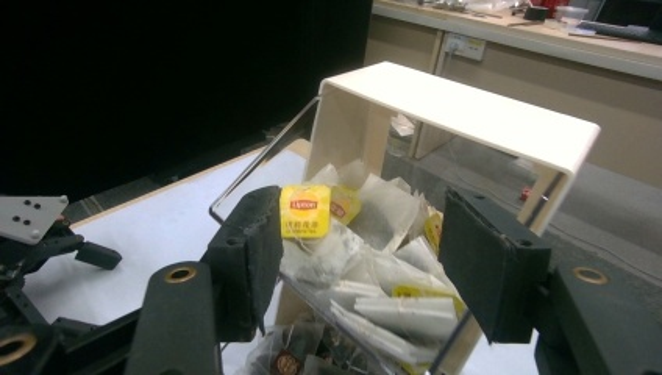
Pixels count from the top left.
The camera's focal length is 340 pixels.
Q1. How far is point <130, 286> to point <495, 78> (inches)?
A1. 58.5 in

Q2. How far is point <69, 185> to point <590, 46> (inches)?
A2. 70.5 in

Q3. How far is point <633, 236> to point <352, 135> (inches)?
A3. 70.7 in

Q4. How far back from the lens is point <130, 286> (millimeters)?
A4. 369 mm

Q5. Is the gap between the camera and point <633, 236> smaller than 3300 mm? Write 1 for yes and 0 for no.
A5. 1

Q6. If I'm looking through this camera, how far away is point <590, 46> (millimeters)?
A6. 1139 mm

